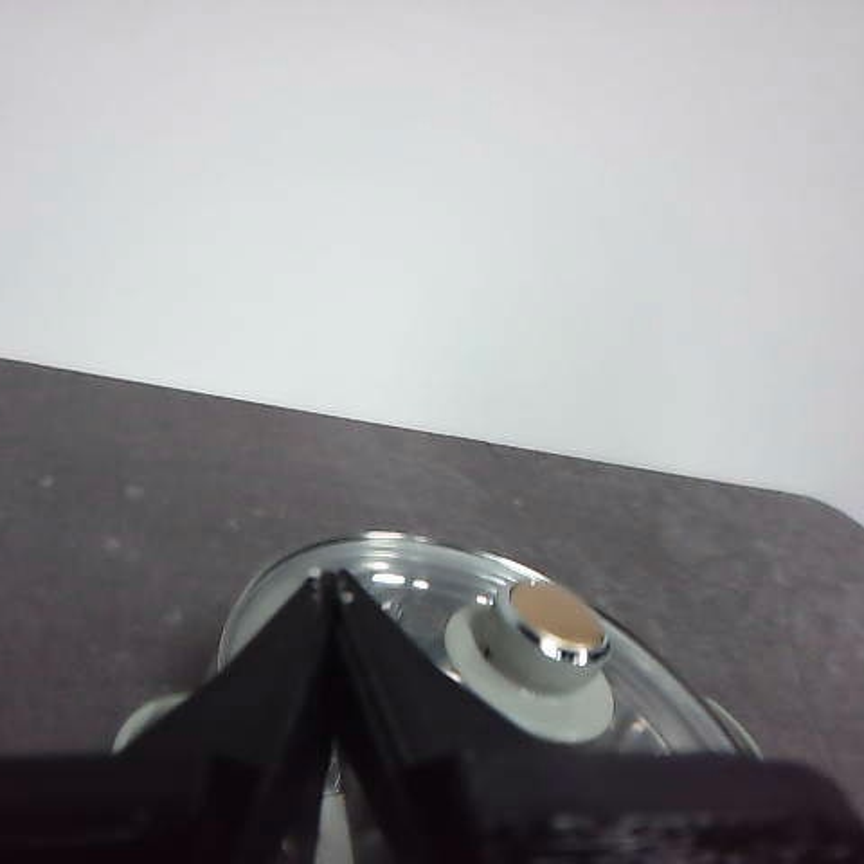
Operator: lateral delta fingertips to the lid @ (461,621)
Give it in centimeters. Number only. Count right as positive.
Robot: +5.3
Operator: The lid @ (461,621): how far in front of the fingers, along the direction the hand points? Give it in centimeters. Number only.
Robot: 16.9
Operator: Seen from my wrist camera, is the lid @ (461,621) above or below my line, and how far? Give it in centimeters. Number only. Count up as positive.
Robot: -11.7
